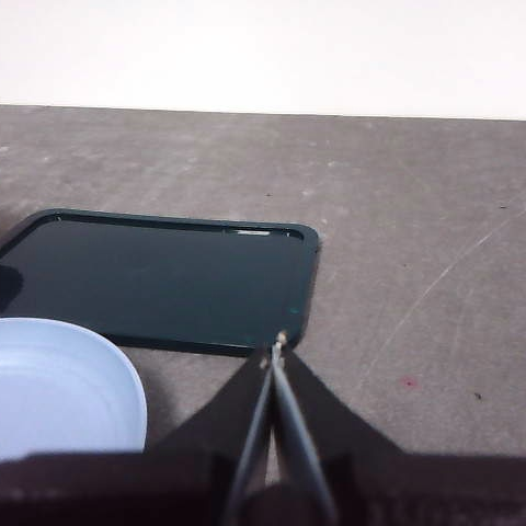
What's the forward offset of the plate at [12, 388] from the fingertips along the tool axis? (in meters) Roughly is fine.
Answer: approximately 0.14 m
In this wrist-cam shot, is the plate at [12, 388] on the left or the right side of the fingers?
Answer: left
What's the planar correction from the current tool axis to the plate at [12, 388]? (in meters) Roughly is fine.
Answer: left 0.15 m / down 0.10 m
